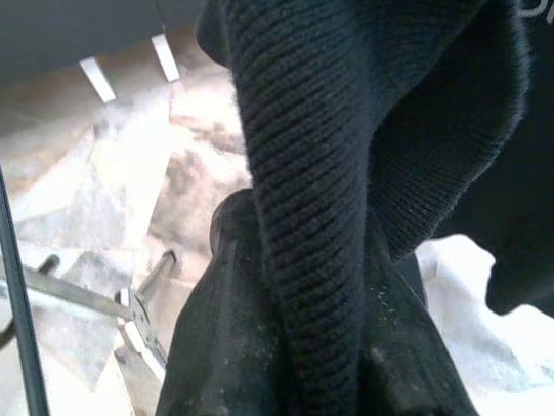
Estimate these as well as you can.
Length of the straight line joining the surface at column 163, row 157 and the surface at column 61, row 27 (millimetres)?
354 millimetres
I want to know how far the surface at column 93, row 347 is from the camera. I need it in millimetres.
785 millimetres
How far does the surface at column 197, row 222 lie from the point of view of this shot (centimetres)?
90.8 centimetres
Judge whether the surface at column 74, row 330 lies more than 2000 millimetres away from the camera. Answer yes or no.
no
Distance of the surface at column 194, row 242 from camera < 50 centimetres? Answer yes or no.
no
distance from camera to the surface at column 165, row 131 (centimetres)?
105.6 centimetres
